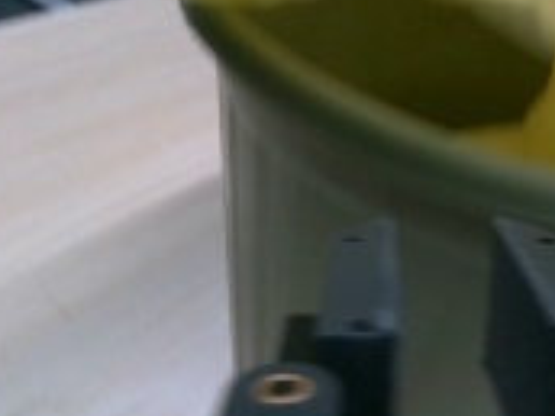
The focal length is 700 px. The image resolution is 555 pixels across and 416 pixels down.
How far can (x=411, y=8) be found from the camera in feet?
0.940

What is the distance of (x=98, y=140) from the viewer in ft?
1.551

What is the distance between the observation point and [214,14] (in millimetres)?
177

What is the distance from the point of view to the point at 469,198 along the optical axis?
148 mm

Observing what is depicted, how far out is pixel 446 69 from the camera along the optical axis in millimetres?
295

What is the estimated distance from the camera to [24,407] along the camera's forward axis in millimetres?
314

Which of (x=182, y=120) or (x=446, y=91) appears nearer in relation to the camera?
(x=446, y=91)

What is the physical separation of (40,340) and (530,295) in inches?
11.89

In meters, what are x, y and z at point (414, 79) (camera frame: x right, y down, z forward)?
(0.059, -0.055, 0.296)

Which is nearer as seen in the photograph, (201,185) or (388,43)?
(388,43)

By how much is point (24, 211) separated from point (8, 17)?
1.799 meters

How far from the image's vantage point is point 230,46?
16.8 centimetres

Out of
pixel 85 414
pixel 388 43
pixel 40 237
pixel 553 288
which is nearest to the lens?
pixel 553 288

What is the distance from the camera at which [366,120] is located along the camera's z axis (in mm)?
150

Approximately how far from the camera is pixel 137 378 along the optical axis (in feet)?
1.083

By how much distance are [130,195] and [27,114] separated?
10.8 cm

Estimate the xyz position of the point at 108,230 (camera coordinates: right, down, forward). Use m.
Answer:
(-0.092, 0.013, 0.406)

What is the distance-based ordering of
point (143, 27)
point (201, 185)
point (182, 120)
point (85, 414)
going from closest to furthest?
point (85, 414)
point (201, 185)
point (182, 120)
point (143, 27)

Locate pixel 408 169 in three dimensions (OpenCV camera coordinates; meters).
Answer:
(0.028, -0.008, 0.149)

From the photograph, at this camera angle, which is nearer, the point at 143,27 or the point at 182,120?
the point at 182,120

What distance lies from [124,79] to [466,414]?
39.9cm

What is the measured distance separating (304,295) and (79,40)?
1.405 ft

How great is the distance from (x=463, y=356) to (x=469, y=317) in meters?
0.017
